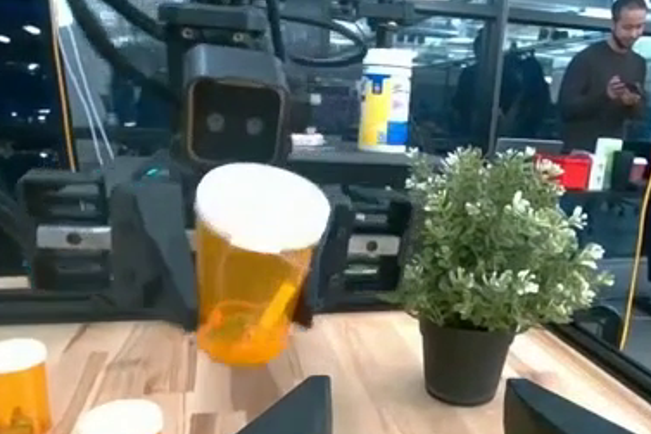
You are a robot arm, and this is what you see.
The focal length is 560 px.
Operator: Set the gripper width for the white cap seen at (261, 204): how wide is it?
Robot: 4.3 centimeters.
